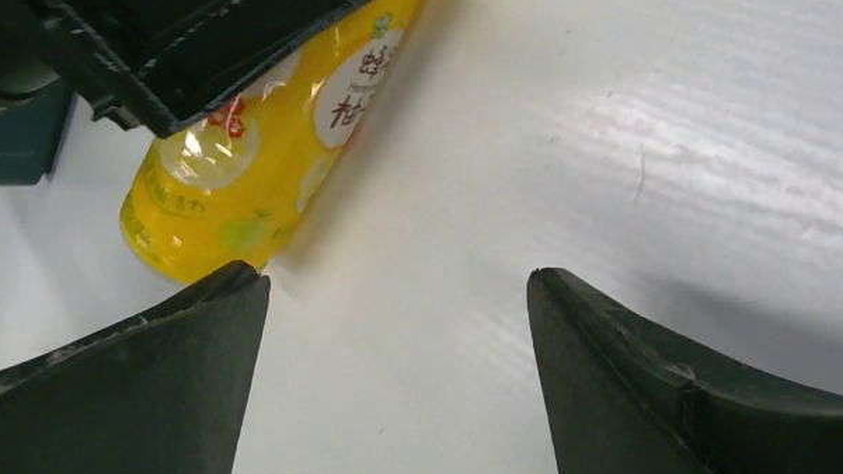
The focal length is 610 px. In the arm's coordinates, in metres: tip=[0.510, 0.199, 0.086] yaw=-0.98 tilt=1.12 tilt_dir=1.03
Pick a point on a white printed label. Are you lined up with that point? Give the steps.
White printed label: at (349, 90)
Where the gripper would land if lowered vertically: (532, 265)
Offset right in the image ≈ -0.059 m
Offset up in the image ≈ 0.063 m
Image right, in the arm's axes = (cos(yaw), sin(yaw)) = (cos(-0.98), sin(-0.98)) = (0.557, -0.830)
Image up, in the arm's axes = (-sin(yaw), cos(yaw)) = (0.830, 0.557)
Move = offset right * image right + offset up * image up = -0.059 * (0.557, -0.830) + 0.063 * (0.830, 0.557) = (0.019, 0.084) m
Goal = tip + move = (0.510, 0.199) + (0.019, 0.084) = (0.529, 0.283) m
Distance to move = sqrt(0.019^2 + 0.084^2) = 0.086 m
Lined up (within 0.02 m)? 0.086 >= 0.02, so no
